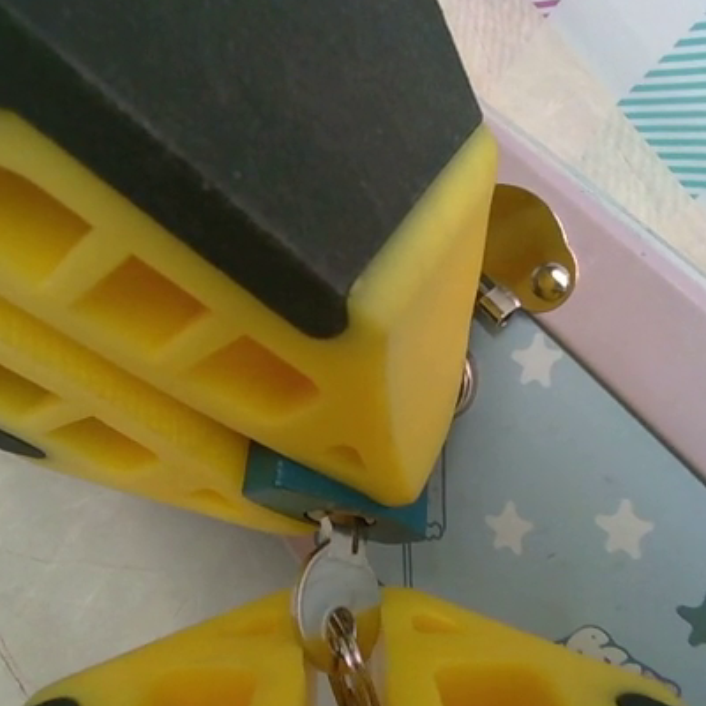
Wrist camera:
Prompt: wrist view, fingers at the key located at column 332, row 578, up or down?
Response: Up

Prompt: Is 4 centimetres more than the distance from the fingertips to the teal padlock located at column 330, row 500?
Response: Yes

Prompt: What depth does the camera see the key located at column 332, row 578 at? Don't use digits.
Response: Eight centimetres

